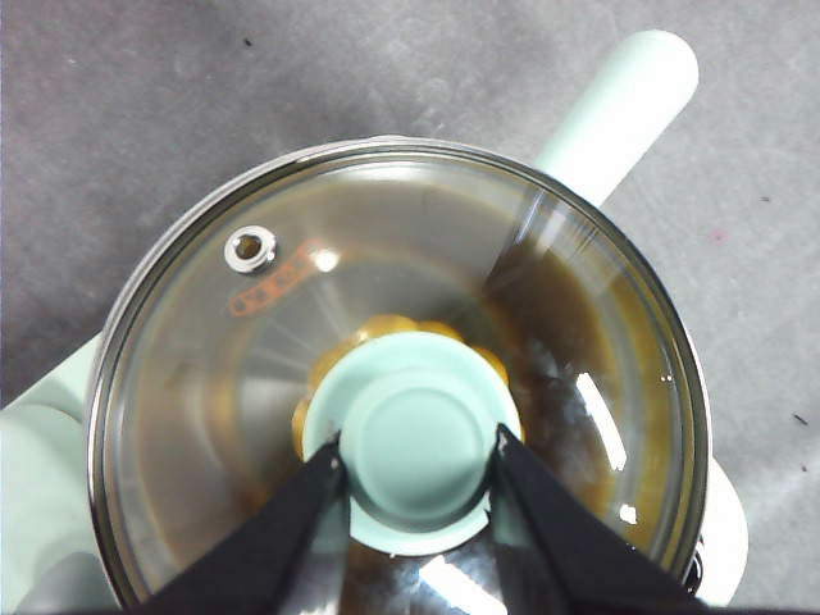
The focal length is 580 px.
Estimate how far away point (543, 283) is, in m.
0.157
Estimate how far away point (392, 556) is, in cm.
13.9
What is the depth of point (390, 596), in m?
0.141
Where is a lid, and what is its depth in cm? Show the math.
Location: (340, 249)
Edge pixels: (96, 375), (698, 375)
Apparent size = 698 − 96 = 602 px
Physical size ≈ 15.5 cm
Distance from the camera = focal length × physical size ÷ apparent size = 580 × 15.5 ÷ 602 = 14.9 cm
